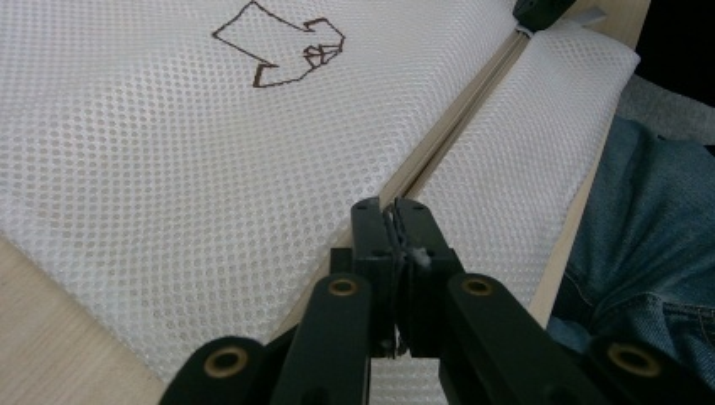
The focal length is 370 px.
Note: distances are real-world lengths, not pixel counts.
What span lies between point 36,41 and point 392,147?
171 mm

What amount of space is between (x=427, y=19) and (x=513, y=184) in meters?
0.122

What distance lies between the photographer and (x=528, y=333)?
58mm

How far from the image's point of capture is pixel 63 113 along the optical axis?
0.499ft

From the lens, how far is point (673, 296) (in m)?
0.243

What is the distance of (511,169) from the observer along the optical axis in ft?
0.604

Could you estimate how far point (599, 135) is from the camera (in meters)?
0.207

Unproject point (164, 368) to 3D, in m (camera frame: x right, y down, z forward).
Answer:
(-0.063, 0.054, 0.118)

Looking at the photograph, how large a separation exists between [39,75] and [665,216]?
0.388 metres

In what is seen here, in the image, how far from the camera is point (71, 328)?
127mm

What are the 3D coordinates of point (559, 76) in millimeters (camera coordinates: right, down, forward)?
(124, -78, 224)

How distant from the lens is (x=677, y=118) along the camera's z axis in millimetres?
1322

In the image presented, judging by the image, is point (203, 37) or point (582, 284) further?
point (582, 284)

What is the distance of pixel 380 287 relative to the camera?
3.23 inches

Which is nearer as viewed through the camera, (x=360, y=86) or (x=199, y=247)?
(x=199, y=247)

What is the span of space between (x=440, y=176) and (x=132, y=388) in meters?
0.147

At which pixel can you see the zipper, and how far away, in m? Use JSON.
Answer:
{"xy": [459, 107], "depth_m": 0.199}
